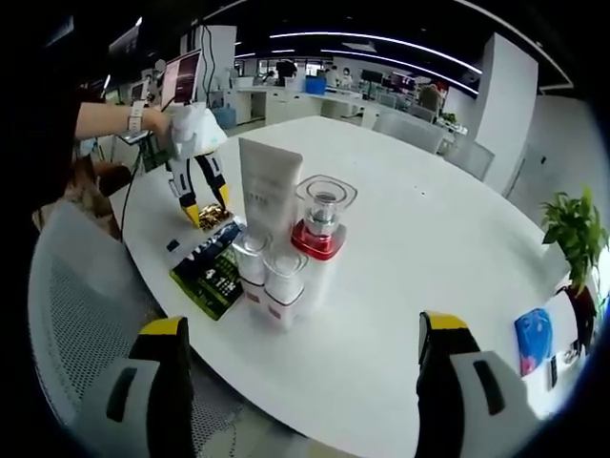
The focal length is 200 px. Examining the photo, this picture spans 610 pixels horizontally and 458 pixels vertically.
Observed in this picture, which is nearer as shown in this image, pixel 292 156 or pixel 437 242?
pixel 292 156

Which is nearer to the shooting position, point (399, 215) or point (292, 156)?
point (292, 156)

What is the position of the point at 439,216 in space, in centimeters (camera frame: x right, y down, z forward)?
(34.4, -3.1, 42.2)

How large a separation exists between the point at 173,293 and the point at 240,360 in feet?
0.432

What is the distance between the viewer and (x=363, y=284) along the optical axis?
27.0 cm

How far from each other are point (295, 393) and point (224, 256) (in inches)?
8.30

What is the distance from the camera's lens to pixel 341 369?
7.10 inches

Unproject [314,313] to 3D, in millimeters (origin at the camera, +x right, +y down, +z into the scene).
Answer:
(13, 105, 233)

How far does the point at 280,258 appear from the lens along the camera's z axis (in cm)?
14.7

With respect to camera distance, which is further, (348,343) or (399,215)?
(399,215)

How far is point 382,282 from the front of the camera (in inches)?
10.73

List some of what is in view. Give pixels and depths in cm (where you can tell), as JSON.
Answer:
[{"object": "grey mesh chair", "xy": [71, 296]}, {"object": "potted plant", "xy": [572, 229]}, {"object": "white tube", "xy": [270, 186], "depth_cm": 14.5}, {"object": "packet", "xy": [212, 269], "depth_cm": 26.1}]

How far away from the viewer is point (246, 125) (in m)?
3.222

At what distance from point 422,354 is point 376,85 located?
5630 millimetres

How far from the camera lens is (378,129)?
3.577ft

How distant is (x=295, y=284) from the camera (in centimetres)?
15.0

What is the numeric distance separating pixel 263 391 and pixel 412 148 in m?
1.071

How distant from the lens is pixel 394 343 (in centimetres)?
20.3
